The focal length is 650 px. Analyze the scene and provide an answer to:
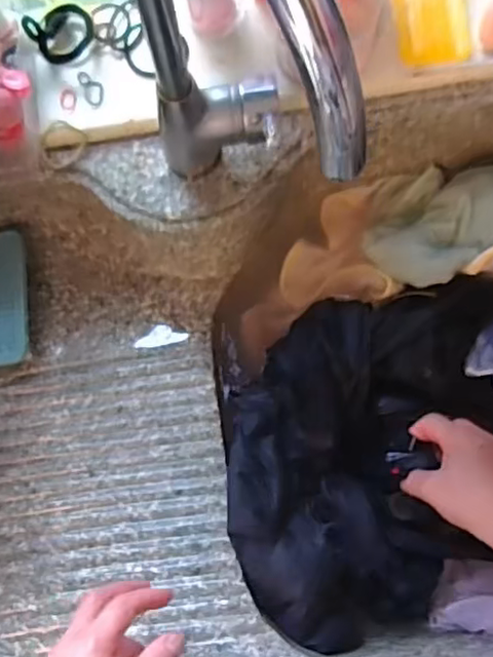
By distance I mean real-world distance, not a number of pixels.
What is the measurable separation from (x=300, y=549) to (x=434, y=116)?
403 millimetres

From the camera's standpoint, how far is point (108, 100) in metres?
0.614

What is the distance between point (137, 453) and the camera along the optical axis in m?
0.603

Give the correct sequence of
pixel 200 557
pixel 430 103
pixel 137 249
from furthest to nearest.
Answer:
pixel 137 249
pixel 430 103
pixel 200 557

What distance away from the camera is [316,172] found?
68.9 cm

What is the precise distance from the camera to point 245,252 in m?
0.681

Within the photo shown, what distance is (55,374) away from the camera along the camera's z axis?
650 mm

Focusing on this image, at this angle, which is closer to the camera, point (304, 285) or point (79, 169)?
point (79, 169)

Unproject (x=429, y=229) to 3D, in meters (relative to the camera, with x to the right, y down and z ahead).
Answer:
(0.179, -0.094, 0.666)

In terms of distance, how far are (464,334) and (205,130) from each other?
303mm

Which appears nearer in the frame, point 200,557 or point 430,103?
point 200,557

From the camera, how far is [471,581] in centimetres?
60.1

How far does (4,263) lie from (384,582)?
0.484 meters

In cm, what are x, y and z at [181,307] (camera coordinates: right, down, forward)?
(-6.8, -2.0, 67.8)

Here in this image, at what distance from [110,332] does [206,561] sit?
257 mm

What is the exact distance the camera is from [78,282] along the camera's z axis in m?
0.689

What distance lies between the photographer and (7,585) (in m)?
0.554

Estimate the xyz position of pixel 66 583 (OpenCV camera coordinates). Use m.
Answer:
(-0.163, 0.230, 0.553)

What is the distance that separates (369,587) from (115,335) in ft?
1.150

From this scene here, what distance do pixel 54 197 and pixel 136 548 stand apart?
348 millimetres

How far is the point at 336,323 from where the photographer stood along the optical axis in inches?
25.27

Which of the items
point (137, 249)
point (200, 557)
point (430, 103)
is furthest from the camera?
point (137, 249)

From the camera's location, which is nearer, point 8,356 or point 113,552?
point 113,552
